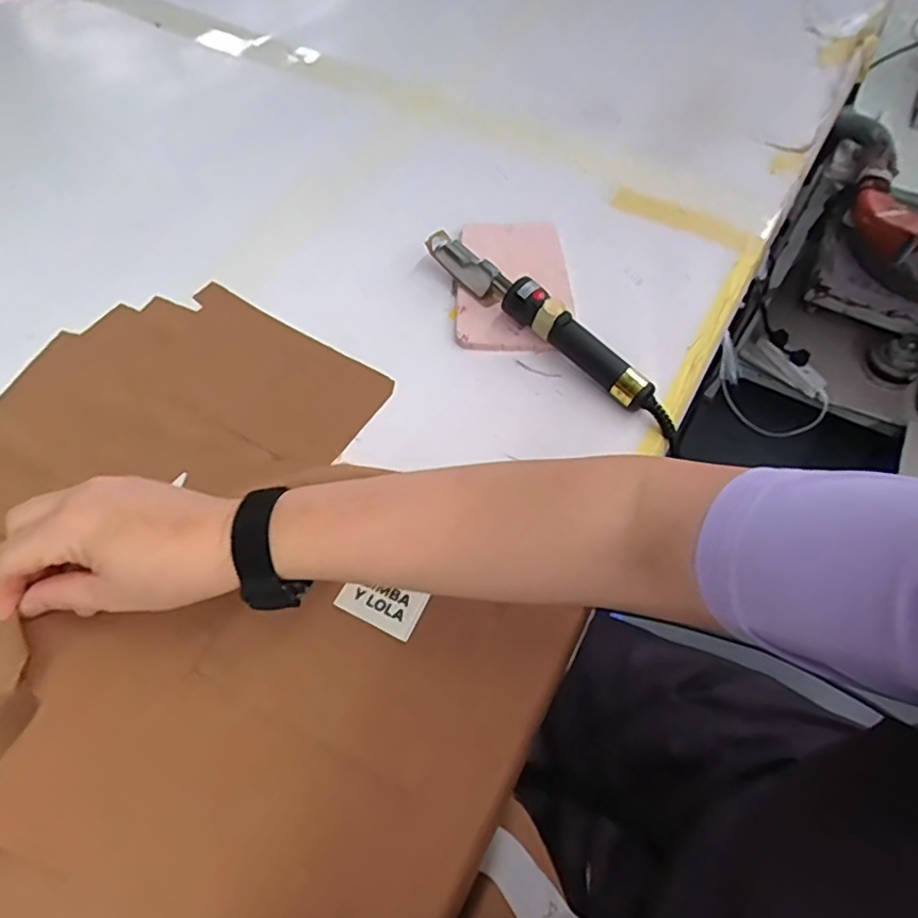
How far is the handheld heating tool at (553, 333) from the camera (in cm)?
57.5
